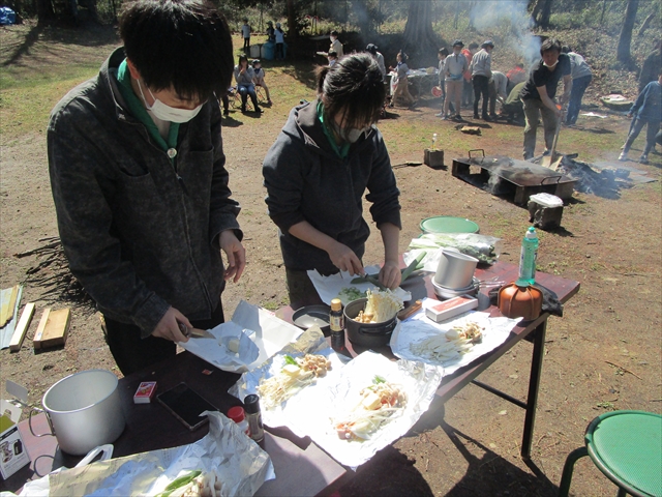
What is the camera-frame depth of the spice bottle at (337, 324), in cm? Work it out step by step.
Edge pixels: (335, 298), (338, 351)
True span across the view ≈ 20.0 cm
Apparent span = sqrt((338 - 335)^2 + (351 - 298)^2) = 53 px
Focal length ≈ 480 px
Distance from the camera = focal length * true span / apparent span = 480 * 20.0 / 53 = 181.1 cm
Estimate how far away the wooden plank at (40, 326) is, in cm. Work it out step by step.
Edge pixels: (46, 308), (35, 349)
True span across the view ≈ 32.9 cm
Apparent span = sqrt((46 - 35)^2 + (349 - 308)^2) = 42 px
Distance from the camera = focal length * true span / apparent span = 480 * 32.9 / 42 = 376.0 cm
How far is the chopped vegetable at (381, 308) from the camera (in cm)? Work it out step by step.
Edge pixels: (365, 305), (403, 305)
True span across the view ≈ 15.2 cm
Apparent span = 403 - 365 = 38 px
Distance from the camera = focal length * true span / apparent span = 480 * 15.2 / 38 = 192.0 cm
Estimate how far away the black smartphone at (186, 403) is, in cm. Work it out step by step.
Edge pixels: (169, 388), (206, 422)
True span across the view ≈ 15.7 cm
Apparent span = sqrt((206 - 169)^2 + (422 - 388)^2) = 50 px
Distance from the camera = focal length * true span / apparent span = 480 * 15.7 / 50 = 150.7 cm
